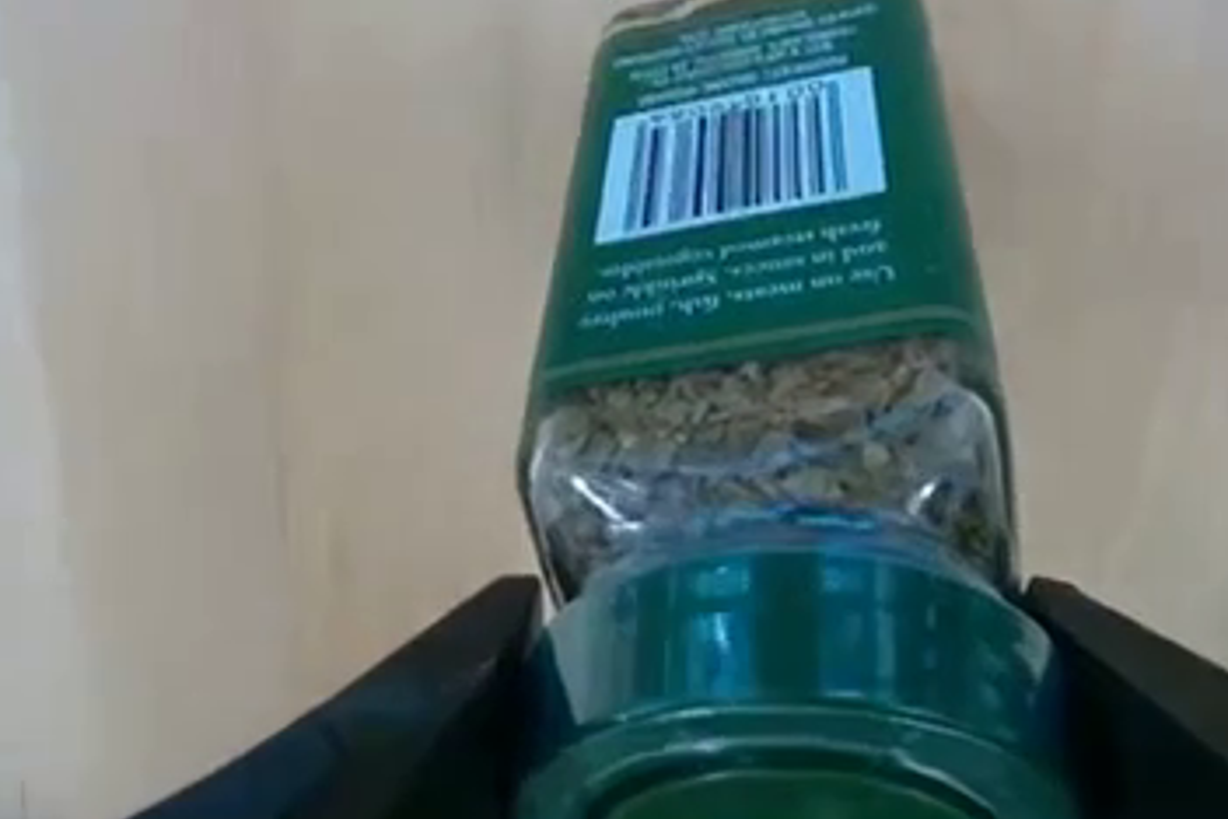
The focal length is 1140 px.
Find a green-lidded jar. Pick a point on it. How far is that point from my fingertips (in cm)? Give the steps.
Where the fingertips would meet: pixel (751, 639), depth ≈ 11.0 cm
Green-lidded jar: pixel (795, 785), depth ≈ 7.7 cm
Ahead = object depth − fingertip depth = 7.7 − 11.0 = -3.3 cm
Right of the fingertips ≈ 0.0 cm
Down from the fingertips ≈ 0.4 cm
Distance = √(ahead² + right² + down²) = √((-3.3)² + 0.0² + 0.4²) = 3.3 cm
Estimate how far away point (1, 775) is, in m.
0.25
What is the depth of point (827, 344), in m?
0.09
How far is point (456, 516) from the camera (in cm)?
21.8
